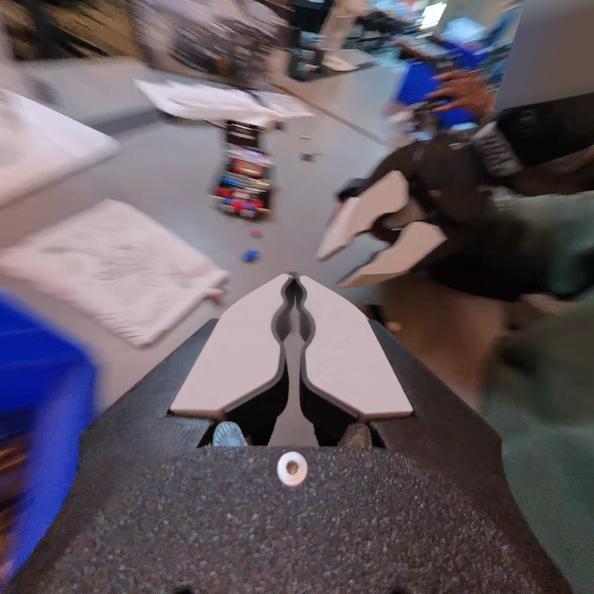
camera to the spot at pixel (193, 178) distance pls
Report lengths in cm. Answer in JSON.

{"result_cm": 32.7}

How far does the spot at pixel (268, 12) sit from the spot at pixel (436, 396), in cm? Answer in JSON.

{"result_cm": 68.8}

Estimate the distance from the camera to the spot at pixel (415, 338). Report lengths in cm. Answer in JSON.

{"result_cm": 27.5}

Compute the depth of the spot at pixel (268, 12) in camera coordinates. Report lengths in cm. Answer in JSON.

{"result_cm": 46.3}

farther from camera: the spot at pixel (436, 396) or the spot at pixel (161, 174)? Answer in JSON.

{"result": "spot at pixel (161, 174)"}

